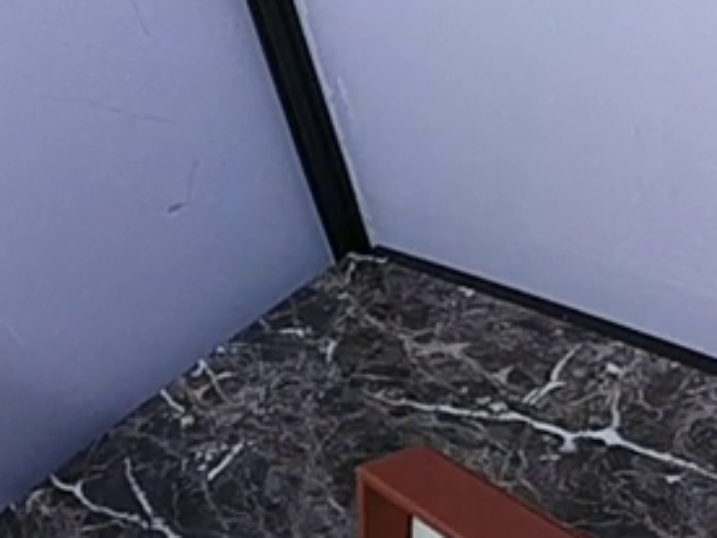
[request] What depth would a depth sensor at the camera report for the point at [16, 50]? No need to be exact.
[reply] About 65 cm from the camera.
[request] Say which is nearer to the lens: the point at [224, 198] or the point at [487, 380].
[reply] The point at [487, 380], by the look of it.
[request] Find the real distance, not the image one, between the point at [97, 333] and the point at [40, 115]. No need to be exact.
[reply] roughly 19 cm
[request] Estimate how far from the lens the point at [48, 276] is. No need to be exact.
[reply] Close to 71 cm.
[request] Please determine how far apart the point at [422, 105] and the point at [48, 276] are. No need to be exact.
[reply] Roughly 34 cm.
